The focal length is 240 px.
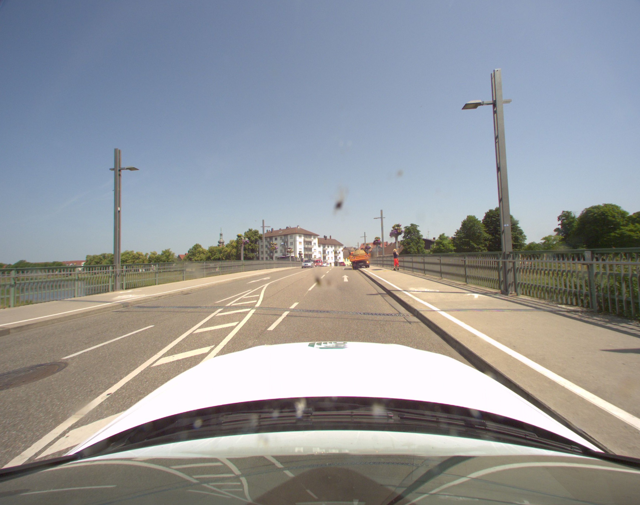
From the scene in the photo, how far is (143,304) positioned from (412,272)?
16.1 metres

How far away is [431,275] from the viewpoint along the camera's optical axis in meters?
14.3

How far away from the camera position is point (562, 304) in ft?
18.8

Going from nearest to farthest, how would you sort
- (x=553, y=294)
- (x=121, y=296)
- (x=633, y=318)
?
1. (x=633, y=318)
2. (x=553, y=294)
3. (x=121, y=296)

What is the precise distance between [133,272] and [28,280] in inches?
170

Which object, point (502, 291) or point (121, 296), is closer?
point (502, 291)

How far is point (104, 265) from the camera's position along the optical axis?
1108cm

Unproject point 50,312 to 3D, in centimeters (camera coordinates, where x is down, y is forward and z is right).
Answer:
(182, 721, -826)

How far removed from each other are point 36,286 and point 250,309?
330 inches

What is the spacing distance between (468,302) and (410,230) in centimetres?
6997

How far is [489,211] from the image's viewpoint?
245 feet

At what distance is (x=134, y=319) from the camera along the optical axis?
6438 millimetres

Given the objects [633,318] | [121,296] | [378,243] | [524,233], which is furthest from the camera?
[524,233]

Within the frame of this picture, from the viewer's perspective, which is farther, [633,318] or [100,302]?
[100,302]

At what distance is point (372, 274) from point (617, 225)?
9988 centimetres

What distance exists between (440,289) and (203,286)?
11895 millimetres

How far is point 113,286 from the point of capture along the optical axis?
11.5 meters

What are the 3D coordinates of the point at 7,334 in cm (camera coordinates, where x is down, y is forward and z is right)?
(188, 544, -721)

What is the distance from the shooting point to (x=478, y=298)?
22.9ft

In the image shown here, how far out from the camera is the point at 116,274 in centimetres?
1164

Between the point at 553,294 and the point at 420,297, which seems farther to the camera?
the point at 420,297

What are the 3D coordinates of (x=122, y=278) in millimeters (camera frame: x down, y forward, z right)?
(1370, 11994, -10124)

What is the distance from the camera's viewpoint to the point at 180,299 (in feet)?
32.3
